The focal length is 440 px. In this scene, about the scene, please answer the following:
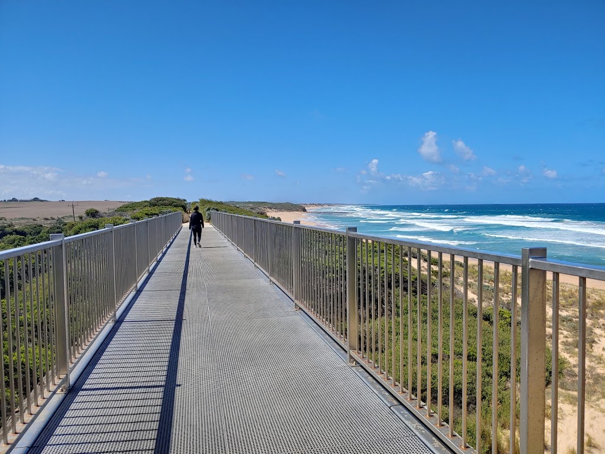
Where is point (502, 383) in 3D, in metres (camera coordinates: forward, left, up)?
(5.95, -2.73, -2.14)

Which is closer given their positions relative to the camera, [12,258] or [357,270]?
[12,258]

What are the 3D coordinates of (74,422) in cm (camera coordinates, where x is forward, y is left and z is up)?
(316, 166, -142)

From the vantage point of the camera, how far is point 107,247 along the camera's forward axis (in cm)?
580

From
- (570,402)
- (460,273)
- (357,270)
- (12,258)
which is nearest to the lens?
(12,258)

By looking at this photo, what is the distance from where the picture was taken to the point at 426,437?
2.89 metres

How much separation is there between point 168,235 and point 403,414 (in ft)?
54.4

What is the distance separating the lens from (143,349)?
4867mm

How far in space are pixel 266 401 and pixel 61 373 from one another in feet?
5.74

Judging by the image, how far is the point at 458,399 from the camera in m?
5.46

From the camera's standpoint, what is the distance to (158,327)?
5.68 meters

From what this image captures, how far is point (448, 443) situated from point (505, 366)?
4.09m

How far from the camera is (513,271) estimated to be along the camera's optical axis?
212 centimetres

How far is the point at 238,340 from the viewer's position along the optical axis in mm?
5125

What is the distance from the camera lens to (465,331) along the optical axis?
255 centimetres

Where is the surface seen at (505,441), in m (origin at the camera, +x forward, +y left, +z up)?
(4.57, -2.12, -2.24)

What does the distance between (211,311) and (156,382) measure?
2631 millimetres

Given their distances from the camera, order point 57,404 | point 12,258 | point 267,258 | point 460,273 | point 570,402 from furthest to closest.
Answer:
1. point 460,273
2. point 267,258
3. point 570,402
4. point 57,404
5. point 12,258

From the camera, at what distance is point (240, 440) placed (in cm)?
293

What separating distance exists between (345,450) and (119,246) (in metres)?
5.03

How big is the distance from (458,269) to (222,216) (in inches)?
434

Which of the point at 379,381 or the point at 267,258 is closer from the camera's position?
the point at 379,381

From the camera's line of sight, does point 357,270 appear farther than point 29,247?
Yes
